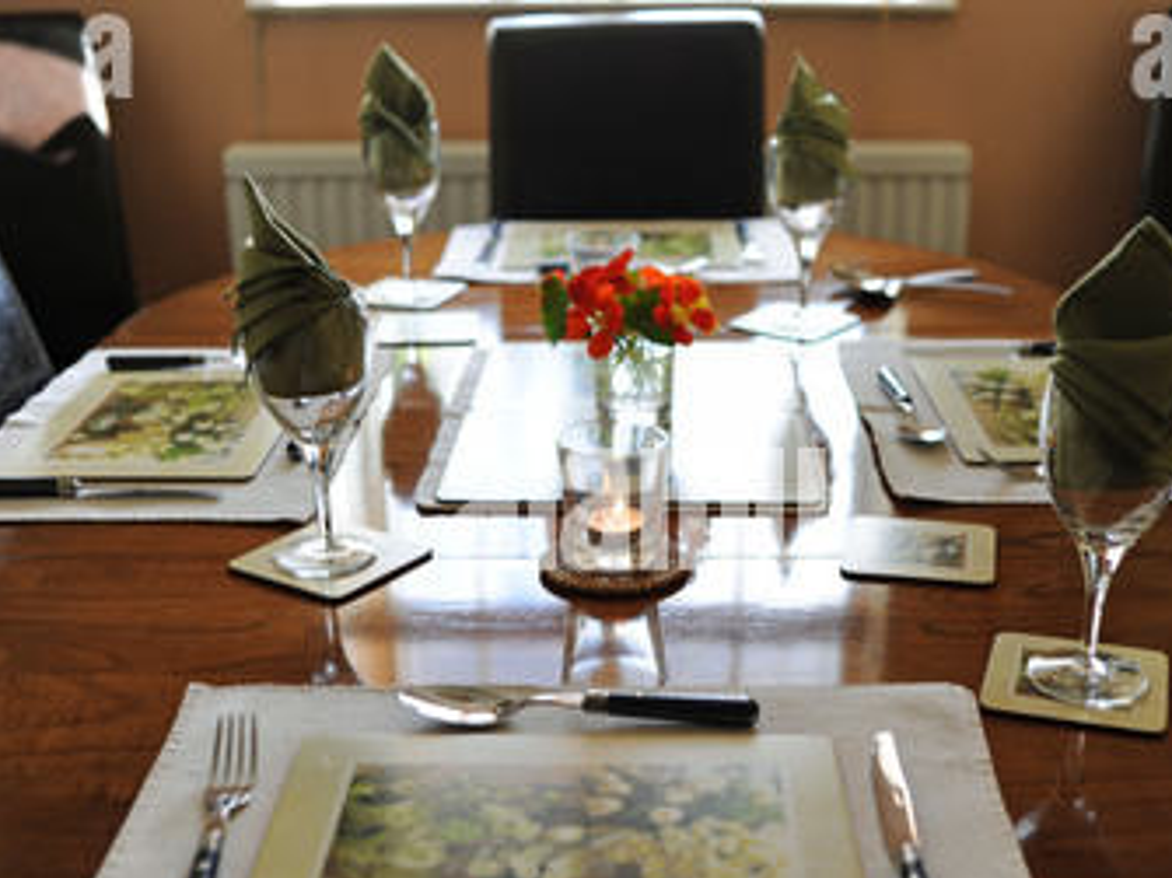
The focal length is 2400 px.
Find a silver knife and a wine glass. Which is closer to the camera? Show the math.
Silver knife: at (64, 487), depth ≈ 165.0 cm
Wine glass: at (1100, 536), depth ≈ 134.0 cm
Depths: 134.0 < 165.0
Answer: wine glass
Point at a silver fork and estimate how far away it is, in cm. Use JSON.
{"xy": [211, 841], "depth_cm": 119.9}
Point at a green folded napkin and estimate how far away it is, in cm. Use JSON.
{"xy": [1135, 358], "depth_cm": 130.1}
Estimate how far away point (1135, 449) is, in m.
1.31
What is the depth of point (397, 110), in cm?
218.3
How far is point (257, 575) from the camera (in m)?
1.51
